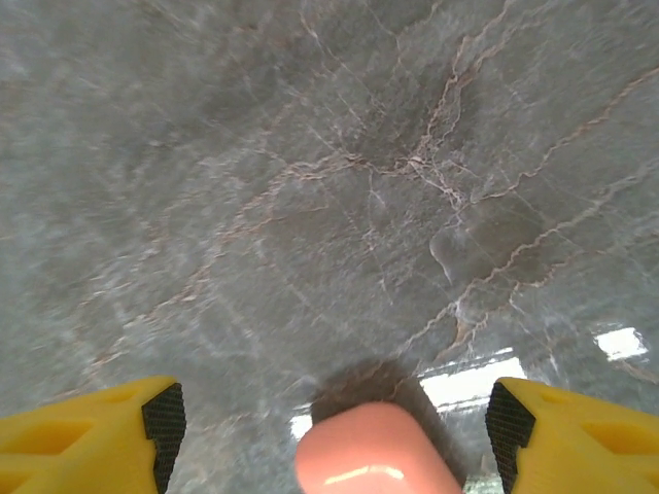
Lining the jaws up with the closed pink case at pixel (376, 450) requires a translation of 12 millimetres right and 31 millimetres down.
The along-axis distance from the fingertips to the closed pink case at pixel (376, 450) works out to 9 millimetres.
